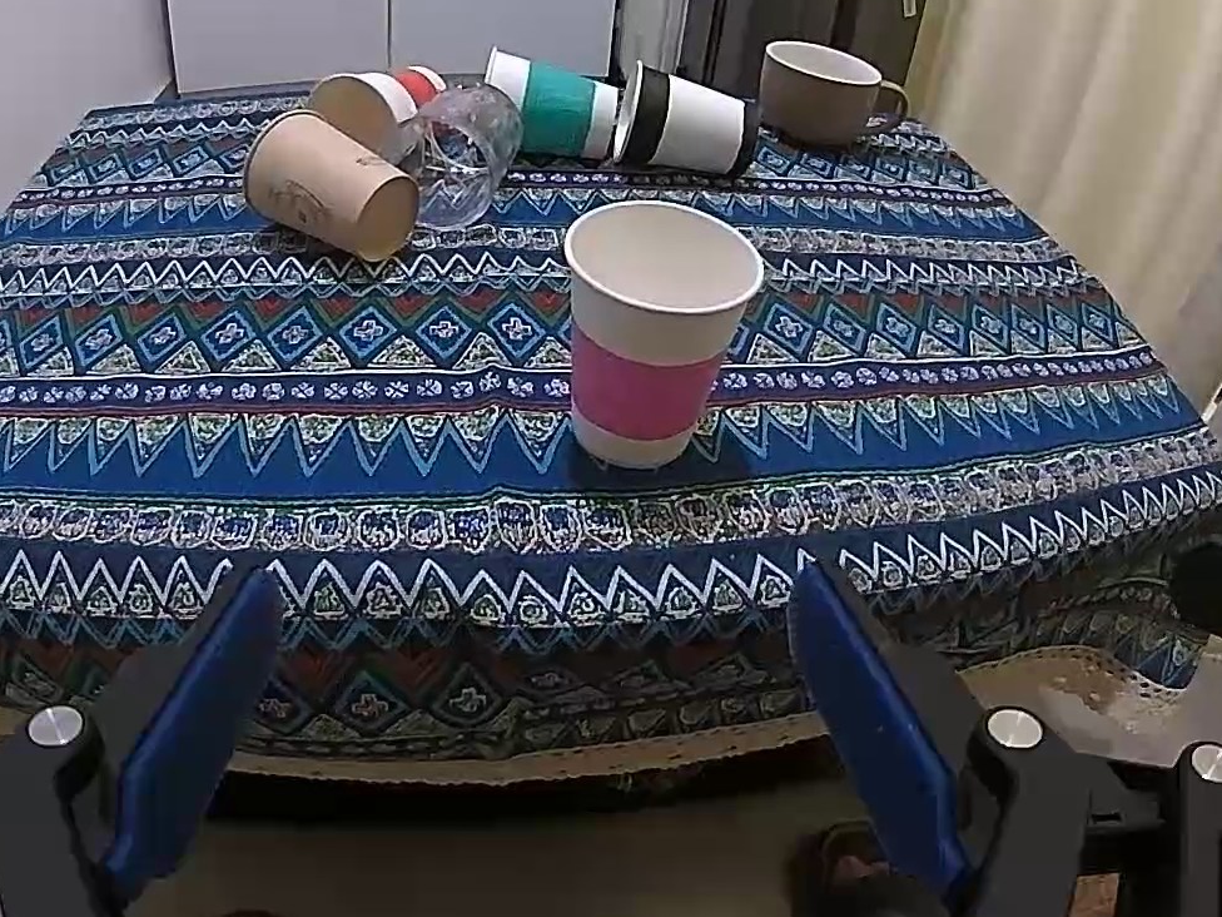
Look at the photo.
camera depth of the brown paper cup @ (309, 178): 0.394 m
the red-banded cup @ (664, 281) width: 0.060 m
true length of the red-banded cup @ (664, 281): 0.105 m
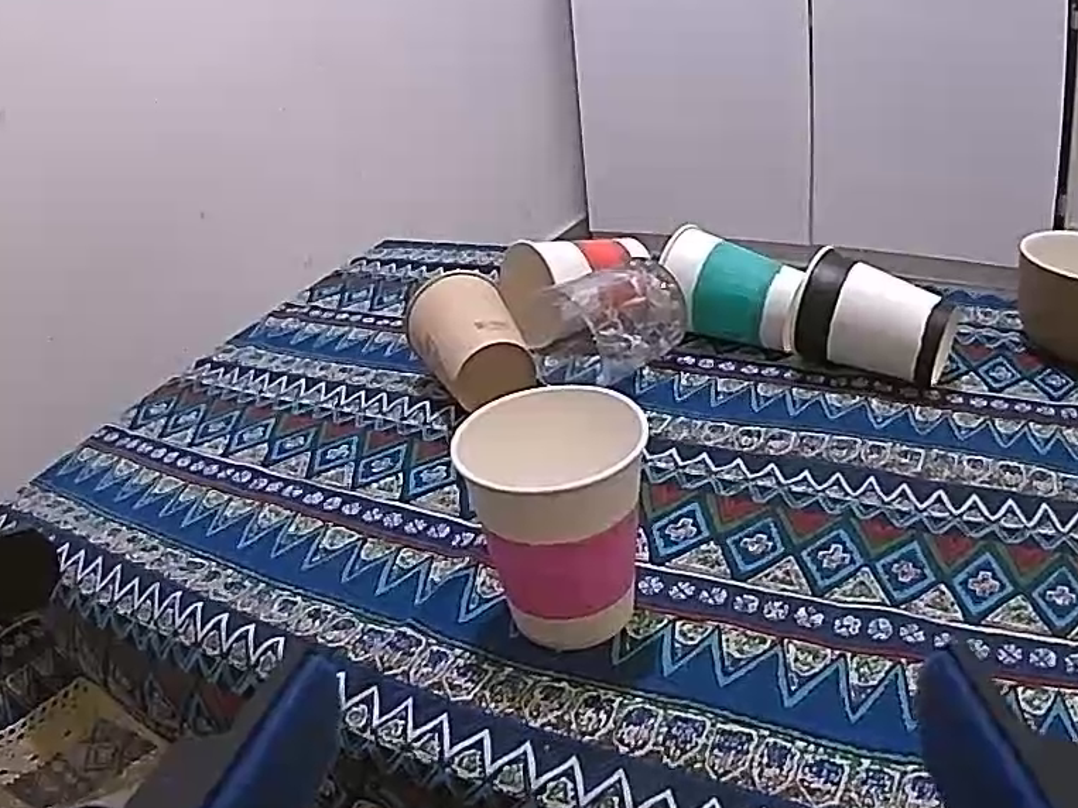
camera depth of the pink-banded paper cup @ (555, 496): 0.302 m
the pink-banded paper cup @ (555, 496) width: 0.060 m
true length of the pink-banded paper cup @ (555, 496): 0.108 m
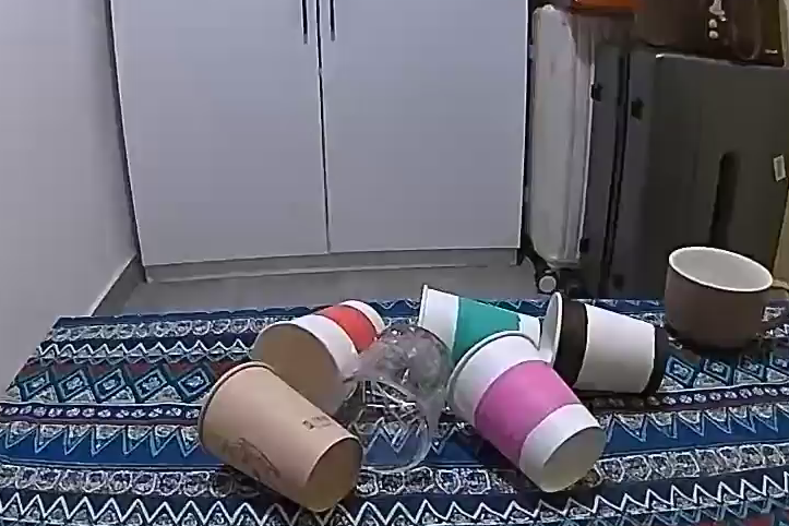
camera depth of the brown cup @ (255, 420): 0.395 m
the brown cup @ (255, 420) width: 0.056 m
true length of the brown cup @ (255, 420): 0.104 m
